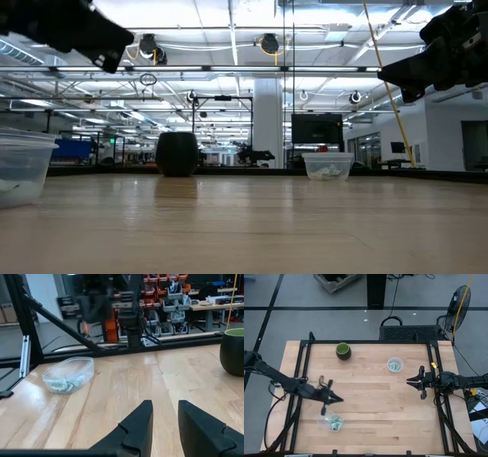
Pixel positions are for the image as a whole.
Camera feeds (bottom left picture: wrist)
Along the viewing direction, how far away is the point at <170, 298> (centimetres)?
~226.6 centimetres

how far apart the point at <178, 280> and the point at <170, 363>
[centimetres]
~191.7 centimetres

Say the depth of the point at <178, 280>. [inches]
~87.2 inches

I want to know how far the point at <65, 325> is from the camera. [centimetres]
~74.7 centimetres

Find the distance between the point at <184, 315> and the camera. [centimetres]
~237.3 centimetres

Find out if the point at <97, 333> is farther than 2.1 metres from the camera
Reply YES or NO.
YES

